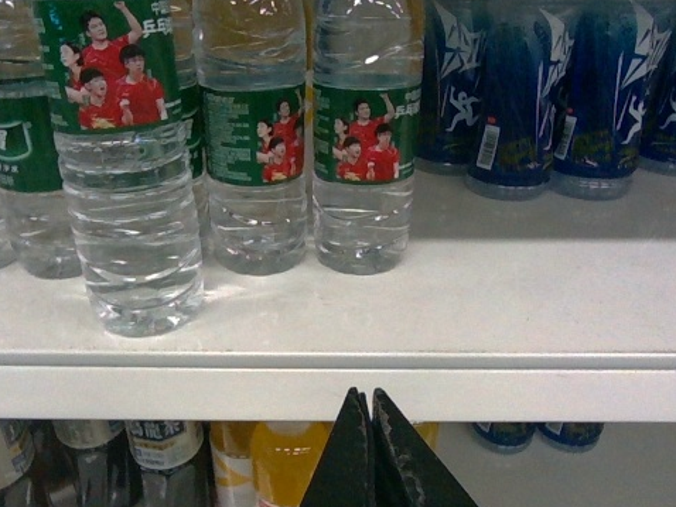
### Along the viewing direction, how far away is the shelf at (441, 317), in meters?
about 0.323 m

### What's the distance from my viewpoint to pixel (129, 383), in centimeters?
about 28.1 cm

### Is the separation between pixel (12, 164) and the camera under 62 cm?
yes

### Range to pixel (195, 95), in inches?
about 12.6 in

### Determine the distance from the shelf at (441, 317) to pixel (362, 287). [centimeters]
about 5.4 cm

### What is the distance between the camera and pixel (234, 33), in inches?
about 11.7 in

